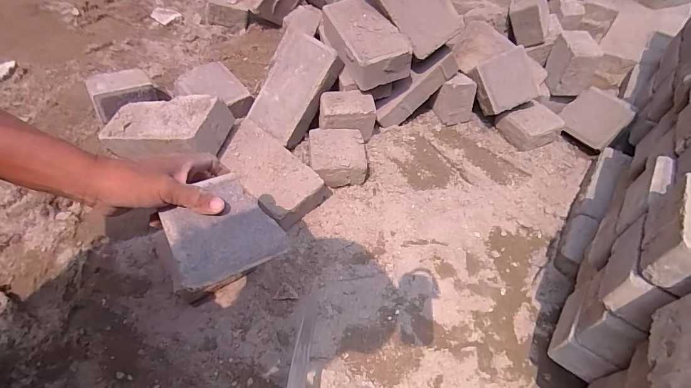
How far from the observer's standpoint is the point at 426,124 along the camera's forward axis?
2.681ft

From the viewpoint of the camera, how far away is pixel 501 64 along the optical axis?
73.5cm

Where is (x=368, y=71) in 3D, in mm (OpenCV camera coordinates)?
(43, -228, 666)

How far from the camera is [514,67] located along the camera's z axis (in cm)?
73.2

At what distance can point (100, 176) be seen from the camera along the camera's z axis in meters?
0.322

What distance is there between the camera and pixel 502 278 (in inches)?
23.35

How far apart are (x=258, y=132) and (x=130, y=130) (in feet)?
0.682

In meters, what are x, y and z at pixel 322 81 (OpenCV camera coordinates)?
(-0.043, -0.213, 0.675)

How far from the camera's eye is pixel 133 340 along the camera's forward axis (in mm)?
492

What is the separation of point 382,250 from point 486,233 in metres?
0.193

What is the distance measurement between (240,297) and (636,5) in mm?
1428

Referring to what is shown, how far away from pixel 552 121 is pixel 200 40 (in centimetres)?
81.9

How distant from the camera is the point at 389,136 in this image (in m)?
0.783

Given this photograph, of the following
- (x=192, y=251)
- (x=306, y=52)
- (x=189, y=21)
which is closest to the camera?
(x=192, y=251)

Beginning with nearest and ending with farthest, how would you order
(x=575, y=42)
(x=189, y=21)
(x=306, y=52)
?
(x=306, y=52)
(x=575, y=42)
(x=189, y=21)

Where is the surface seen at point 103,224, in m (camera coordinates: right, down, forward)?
(-0.387, 0.049, 0.574)

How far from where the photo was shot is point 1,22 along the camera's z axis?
78.3 centimetres

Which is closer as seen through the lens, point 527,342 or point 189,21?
point 527,342

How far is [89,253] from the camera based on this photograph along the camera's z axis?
545 mm

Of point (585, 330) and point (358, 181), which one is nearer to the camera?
point (585, 330)

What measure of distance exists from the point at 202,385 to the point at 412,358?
28.4cm

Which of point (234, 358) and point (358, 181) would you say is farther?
point (358, 181)

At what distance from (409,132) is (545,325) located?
45.9 cm
